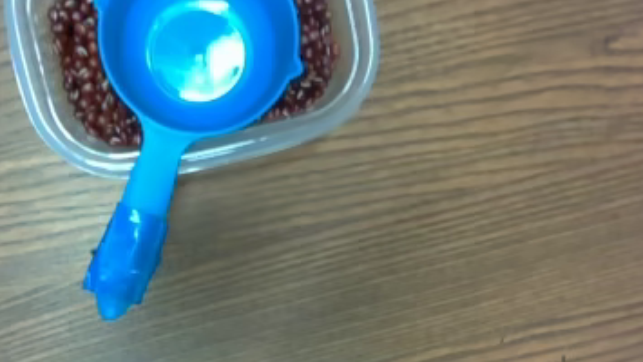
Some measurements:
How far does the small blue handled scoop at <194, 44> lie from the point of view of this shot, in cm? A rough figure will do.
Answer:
29 cm.
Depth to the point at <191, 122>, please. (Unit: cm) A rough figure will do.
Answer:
Maybe 26 cm.
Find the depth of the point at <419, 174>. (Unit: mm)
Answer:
Its depth is about 359 mm.
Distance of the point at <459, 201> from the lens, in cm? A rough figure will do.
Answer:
Estimated at 37 cm.
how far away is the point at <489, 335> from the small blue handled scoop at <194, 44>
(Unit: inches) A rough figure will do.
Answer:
It comes to 10 in.
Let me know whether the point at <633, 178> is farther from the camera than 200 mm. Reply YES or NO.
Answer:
YES
